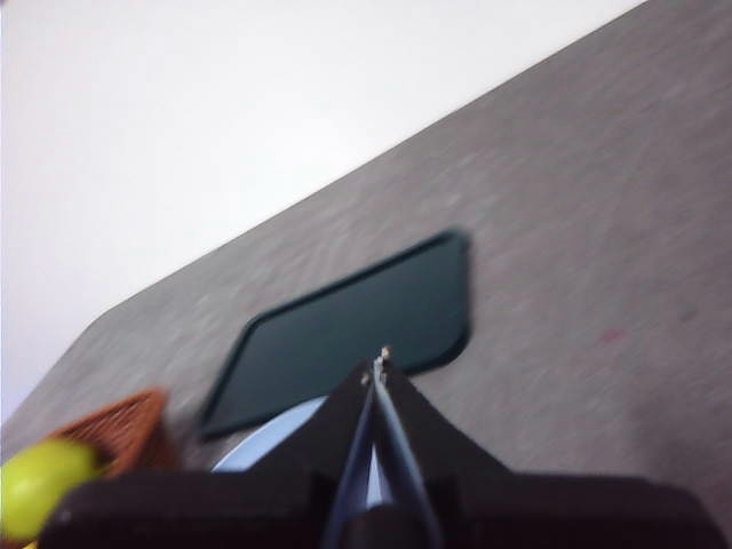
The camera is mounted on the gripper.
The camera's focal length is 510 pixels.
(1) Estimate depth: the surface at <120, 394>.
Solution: Depth: 65.1 cm.
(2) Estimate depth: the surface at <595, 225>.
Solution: Depth: 35.8 cm.
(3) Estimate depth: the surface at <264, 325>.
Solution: Depth: 53.4 cm.
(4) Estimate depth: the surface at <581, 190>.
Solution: Depth: 40.0 cm.
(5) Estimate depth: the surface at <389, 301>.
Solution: Depth: 42.5 cm.
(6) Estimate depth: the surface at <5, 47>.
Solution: Depth: 76.8 cm.
